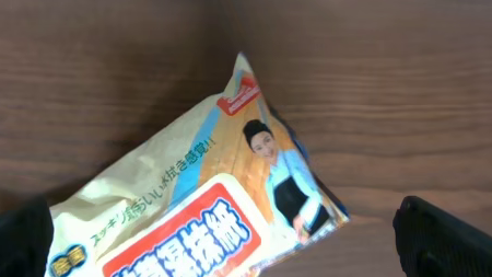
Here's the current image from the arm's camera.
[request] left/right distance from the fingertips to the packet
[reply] 0.005m left
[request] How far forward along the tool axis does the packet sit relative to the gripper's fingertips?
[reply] 0.074m
